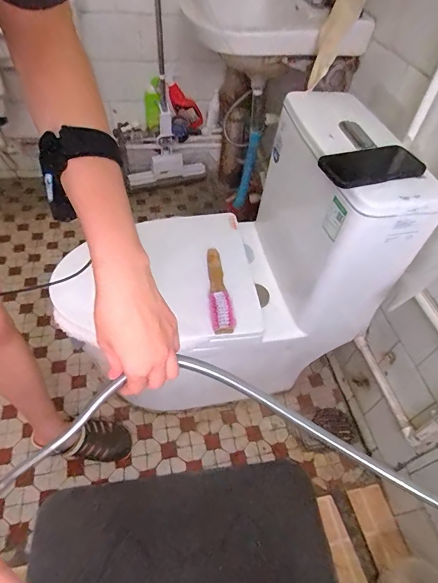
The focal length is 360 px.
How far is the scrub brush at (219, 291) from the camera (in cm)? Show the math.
Edge pixels: (209, 248), (225, 333)
Actual size across the line of sight ≈ 18.7 cm
Size in pixels = √((225 - 209)² + (333 - 248)²) = 86 px
Distance = focal length · actual size / size in pixels = 360 · 18.7 / 86 = 78.3 cm
